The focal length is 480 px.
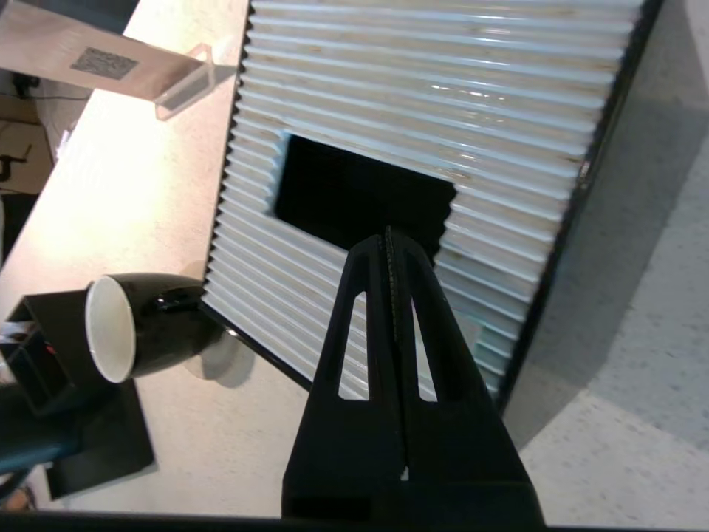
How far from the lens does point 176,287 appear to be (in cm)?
38.8

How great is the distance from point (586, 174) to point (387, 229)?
4.6 centimetres

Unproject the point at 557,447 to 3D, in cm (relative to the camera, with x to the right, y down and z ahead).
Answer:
(11.1, 9.9, 26.2)

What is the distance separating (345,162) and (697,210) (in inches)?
6.69

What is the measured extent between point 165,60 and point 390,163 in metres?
0.358

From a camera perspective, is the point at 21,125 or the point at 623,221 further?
the point at 21,125

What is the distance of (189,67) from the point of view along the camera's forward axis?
0.434 meters

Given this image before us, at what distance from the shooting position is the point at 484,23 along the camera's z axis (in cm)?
11.6

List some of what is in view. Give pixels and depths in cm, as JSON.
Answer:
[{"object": "black cup", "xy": [152, 336], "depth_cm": 38.0}, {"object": "black tissue box", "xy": [425, 111], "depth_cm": 12.9}]

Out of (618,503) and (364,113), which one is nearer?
(364,113)

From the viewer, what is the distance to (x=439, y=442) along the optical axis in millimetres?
73

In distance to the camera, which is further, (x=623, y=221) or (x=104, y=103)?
(x=104, y=103)

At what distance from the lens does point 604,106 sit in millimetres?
102

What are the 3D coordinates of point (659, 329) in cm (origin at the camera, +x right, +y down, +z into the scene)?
(14.5, 3.0, 22.8)

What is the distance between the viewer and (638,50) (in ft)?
0.324

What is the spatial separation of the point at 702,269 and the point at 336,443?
0.216 m

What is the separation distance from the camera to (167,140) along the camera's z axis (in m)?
0.492

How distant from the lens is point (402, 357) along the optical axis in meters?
0.089
